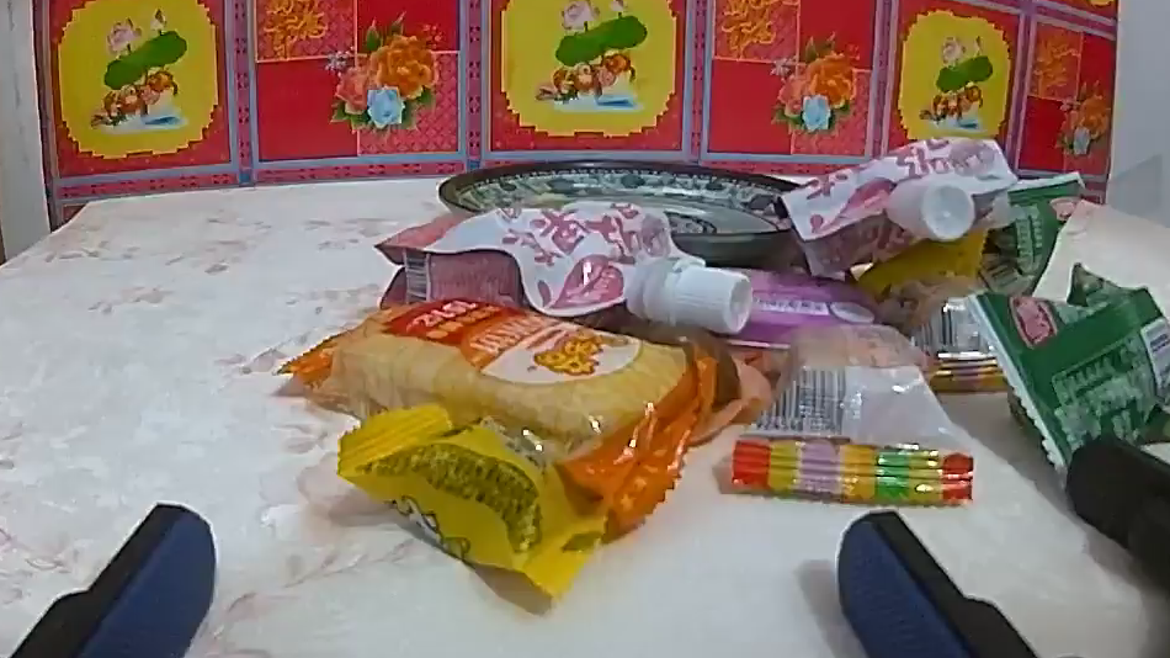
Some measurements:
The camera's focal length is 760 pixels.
Which thirds line could the rainbow candy strip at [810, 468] reach without crossing the centre of the frame: right or left?
right
Turn this photo 90° to the right: does the green snack packet at [1097, 362] end up below or above the rainbow candy strip?
below
Reading the image from its top edge downward, does the rainbow candy strip come after the green snack packet at [1097, 362]?
yes
If you read the image row by row starting at the bottom edge, which of the green snack packet at [1097, 362] or the rainbow candy strip comes up first?
the rainbow candy strip
